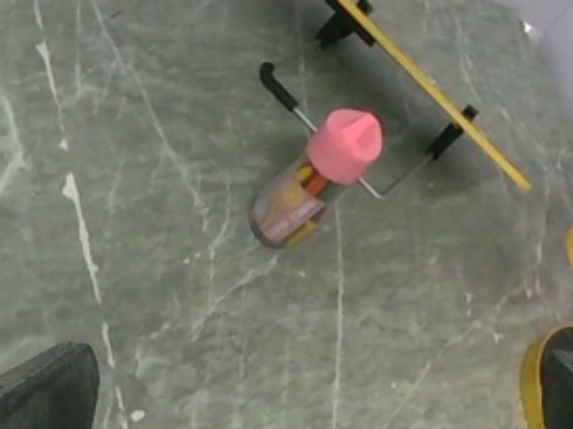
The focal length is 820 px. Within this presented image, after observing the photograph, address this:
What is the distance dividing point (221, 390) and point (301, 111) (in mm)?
276

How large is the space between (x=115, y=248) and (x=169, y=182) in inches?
2.98

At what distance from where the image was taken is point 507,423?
636mm

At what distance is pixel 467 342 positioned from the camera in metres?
0.664

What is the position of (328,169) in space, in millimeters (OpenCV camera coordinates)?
(28, -29, 542)

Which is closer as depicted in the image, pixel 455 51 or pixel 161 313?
pixel 161 313

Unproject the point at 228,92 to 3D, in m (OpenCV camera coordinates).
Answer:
(-0.047, -0.099, 0.683)

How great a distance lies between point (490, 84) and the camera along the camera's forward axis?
0.889m

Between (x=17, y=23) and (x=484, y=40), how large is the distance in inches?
20.91

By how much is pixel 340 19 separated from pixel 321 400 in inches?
14.72

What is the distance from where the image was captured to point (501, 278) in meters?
0.725

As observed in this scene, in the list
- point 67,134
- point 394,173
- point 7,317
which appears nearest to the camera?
point 7,317

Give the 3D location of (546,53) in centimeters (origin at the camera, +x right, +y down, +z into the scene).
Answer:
(32.7, -20.2, 102.2)

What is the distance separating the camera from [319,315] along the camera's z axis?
603 mm

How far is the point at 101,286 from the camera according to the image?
531 mm

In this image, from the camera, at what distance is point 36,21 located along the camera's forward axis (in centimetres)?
62.5

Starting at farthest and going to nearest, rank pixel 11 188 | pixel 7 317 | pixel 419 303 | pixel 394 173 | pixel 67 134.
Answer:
1. pixel 394 173
2. pixel 419 303
3. pixel 67 134
4. pixel 11 188
5. pixel 7 317

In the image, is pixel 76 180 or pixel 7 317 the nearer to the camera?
pixel 7 317

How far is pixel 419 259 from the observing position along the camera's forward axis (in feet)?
2.258

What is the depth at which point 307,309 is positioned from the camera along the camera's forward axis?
60.0cm

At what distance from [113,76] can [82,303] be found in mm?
197

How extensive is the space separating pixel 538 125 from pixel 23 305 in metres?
0.606
